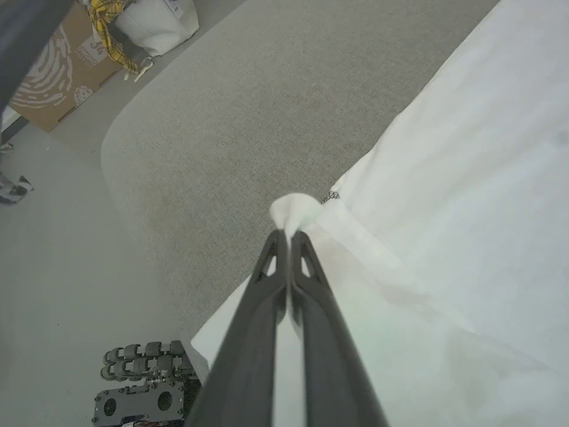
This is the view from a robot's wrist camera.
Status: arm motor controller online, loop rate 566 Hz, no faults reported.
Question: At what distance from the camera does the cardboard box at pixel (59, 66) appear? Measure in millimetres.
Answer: Around 1155 mm.

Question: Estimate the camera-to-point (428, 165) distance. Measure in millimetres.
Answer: It's roughly 187 mm from the lens.

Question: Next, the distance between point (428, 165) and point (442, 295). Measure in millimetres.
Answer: 82 mm

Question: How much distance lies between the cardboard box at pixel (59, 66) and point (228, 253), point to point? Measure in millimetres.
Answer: Straight line: 1450 mm.

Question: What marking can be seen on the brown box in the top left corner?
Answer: It has pale curved lines printed on it, like a set of nested rings.

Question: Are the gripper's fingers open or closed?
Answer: The gripper's fingers are closed together, pinching some white fabric.

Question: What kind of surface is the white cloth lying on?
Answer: A plain grey surface

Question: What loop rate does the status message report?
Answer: 566 Hz

